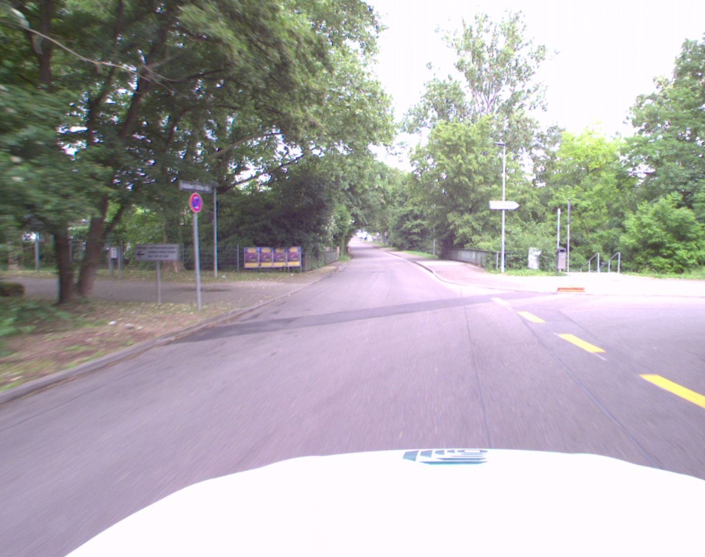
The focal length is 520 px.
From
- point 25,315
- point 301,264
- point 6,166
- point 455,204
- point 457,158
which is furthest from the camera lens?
point 455,204

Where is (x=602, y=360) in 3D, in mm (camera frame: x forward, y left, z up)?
(6498, -3326, -1071)

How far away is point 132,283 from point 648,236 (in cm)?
2504

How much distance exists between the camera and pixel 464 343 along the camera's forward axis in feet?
26.4

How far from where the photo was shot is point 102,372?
24.1 feet

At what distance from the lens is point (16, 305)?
8.04 metres

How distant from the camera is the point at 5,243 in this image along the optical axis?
26.3 feet

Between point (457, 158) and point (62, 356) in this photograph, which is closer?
point (62, 356)

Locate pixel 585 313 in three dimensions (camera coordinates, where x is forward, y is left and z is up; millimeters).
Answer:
(10853, -5150, -769)

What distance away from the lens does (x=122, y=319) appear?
36.5ft

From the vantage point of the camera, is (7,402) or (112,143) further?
(112,143)

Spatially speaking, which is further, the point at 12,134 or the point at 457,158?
the point at 457,158

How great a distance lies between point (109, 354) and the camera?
7.96m

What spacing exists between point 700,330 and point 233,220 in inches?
932

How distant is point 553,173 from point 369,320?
44.6 metres

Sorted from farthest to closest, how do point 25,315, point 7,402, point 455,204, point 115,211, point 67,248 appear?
point 455,204
point 115,211
point 67,248
point 25,315
point 7,402

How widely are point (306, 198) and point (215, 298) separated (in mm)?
11478

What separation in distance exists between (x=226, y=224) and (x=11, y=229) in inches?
819

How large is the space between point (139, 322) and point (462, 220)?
31.2 metres

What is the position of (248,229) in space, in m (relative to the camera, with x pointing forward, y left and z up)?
(28.04, 5.03, 2.52)

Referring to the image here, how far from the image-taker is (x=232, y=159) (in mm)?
32524

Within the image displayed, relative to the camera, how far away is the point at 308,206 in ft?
95.8

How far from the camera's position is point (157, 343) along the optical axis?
9.21 meters
